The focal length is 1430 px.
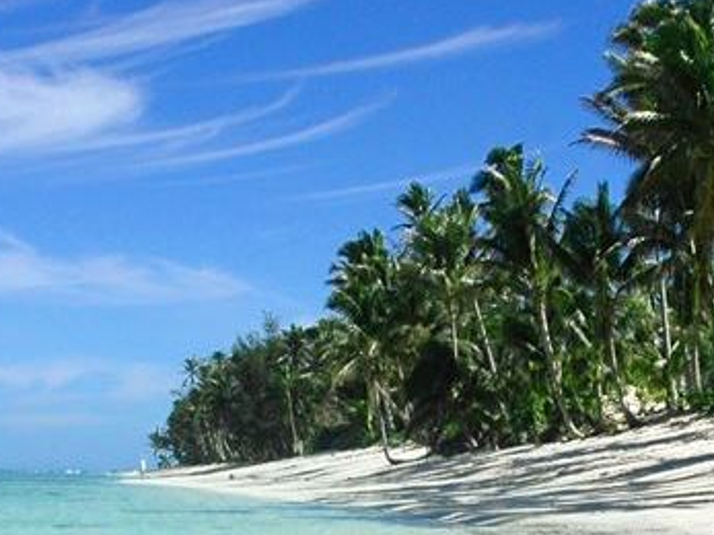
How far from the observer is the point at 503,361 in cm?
5626

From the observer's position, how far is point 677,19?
33.2 meters

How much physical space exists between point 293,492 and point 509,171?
45.9 ft

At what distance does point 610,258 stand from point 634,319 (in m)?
19.0

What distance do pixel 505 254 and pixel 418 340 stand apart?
13552mm

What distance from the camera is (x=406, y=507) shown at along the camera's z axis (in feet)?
104

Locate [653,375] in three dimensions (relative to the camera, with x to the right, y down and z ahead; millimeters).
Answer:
(11007, 4023, 52898)

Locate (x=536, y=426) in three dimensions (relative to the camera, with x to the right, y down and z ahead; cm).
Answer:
(628, 560, 4986)

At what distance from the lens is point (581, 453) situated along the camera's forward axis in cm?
4062

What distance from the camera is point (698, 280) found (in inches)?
1397

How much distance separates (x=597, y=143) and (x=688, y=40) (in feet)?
14.9

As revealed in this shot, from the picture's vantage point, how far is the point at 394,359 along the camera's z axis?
5956 centimetres

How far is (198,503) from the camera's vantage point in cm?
4333

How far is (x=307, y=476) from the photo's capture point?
214 feet

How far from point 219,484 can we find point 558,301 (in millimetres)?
28718

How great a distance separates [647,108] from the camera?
114 ft

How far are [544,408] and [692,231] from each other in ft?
52.7

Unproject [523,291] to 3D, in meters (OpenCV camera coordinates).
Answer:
(5.61, 0.81, 48.06)
